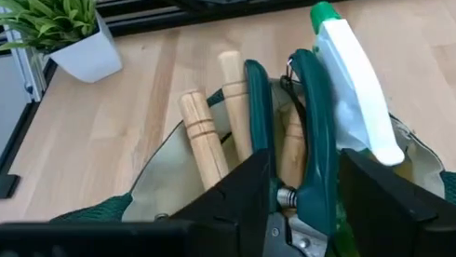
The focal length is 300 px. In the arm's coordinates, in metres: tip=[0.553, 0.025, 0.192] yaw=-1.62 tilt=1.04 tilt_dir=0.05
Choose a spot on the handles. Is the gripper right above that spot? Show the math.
Handles: pixel (321, 183)
Going straight down, the gripper lands at: (312, 208)
Gap right in the picture ~ 0.006 m
Gap up in the picture ~ 0.009 m
Picture right, in the arm's axes = (cos(yaw), sin(yaw)) = (cos(-1.62), sin(-1.62)) = (-0.049, -0.999)
Picture up, in the arm's axes = (-sin(yaw), cos(yaw)) = (0.999, -0.049)
Move = gap right * picture right + gap up * picture up = 0.006 * (-0.049, -0.999) + 0.009 * (0.999, -0.049) = (0.009, -0.006) m
New position = tip + move = (0.553, 0.025) + (0.009, -0.006) = (0.562, 0.019) m
Distance to move = sqrt(0.009**2 + (-0.006)**2) = 0.011 m
Lined up (within 0.02 m)? 0.011 < 0.02, so yes
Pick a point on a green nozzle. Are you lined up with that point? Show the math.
Green nozzle: pixel (323, 13)
Going straight down, the gripper lands at: (312, 208)
Gap right in the picture ~ 0.016 m
Gap up in the picture ~ 0.085 m
Picture right, in the arm's axes = (cos(yaw), sin(yaw)) = (cos(-1.62), sin(-1.62)) = (-0.049, -0.999)
Picture up, in the arm's axes = (-sin(yaw), cos(yaw)) = (0.999, -0.049)
Move = gap right * picture right + gap up * picture up = 0.016 * (-0.049, -0.999) + 0.085 * (0.999, -0.049) = (0.084, -0.020) m
New position = tip + move = (0.553, 0.025) + (0.084, -0.020) = (0.637, 0.005) m
Distance to move = sqrt(0.084**2 + (-0.020)**2) = 0.086 m
Lined up (within 0.02 m)? 0.086 >= 0.02, so no
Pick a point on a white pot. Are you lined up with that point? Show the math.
White pot: pixel (85, 57)
Going straight down, the gripper lands at: (312, 208)
Gap right in the picture ~ -0.269 m
Gap up in the picture ~ 0.228 m
Picture right, in the arm's axes = (cos(yaw), sin(yaw)) = (cos(-1.62), sin(-1.62)) = (-0.049, -0.999)
Picture up, in the arm's axes = (-sin(yaw), cos(yaw)) = (0.999, -0.049)
Move = gap right * picture right + gap up * picture up = -0.269 * (-0.049, -0.999) + 0.228 * (0.999, -0.049) = (0.241, 0.258) m
New position = tip + move = (0.553, 0.025) + (0.241, 0.258) = (0.794, 0.283) m
Distance to move = sqrt(0.241**2 + 0.258**2) = 0.353 m
Lined up (within 0.02 m)? 0.353 >= 0.02, so no
